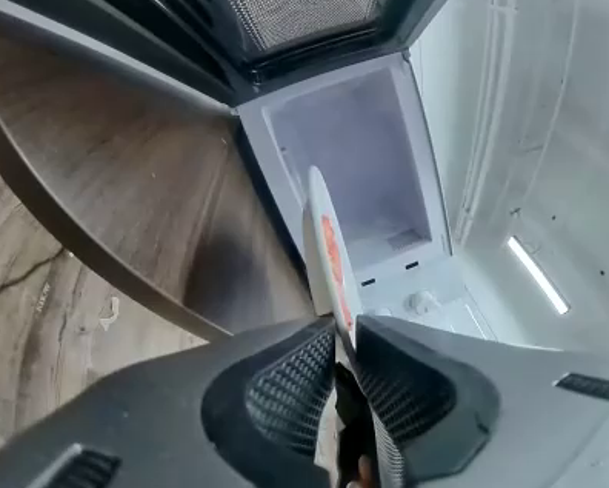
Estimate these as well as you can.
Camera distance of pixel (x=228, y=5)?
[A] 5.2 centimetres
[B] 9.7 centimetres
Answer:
[B]
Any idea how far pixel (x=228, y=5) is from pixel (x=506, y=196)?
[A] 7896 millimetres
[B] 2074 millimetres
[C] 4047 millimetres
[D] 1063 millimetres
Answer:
[C]
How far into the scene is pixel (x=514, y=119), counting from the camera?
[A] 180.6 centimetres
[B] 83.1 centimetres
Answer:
[A]
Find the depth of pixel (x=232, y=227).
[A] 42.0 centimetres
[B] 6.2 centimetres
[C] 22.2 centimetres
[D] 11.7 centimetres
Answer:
[C]
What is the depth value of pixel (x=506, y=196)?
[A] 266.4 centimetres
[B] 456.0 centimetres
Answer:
[A]
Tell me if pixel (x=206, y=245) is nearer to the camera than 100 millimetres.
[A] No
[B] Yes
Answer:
[A]
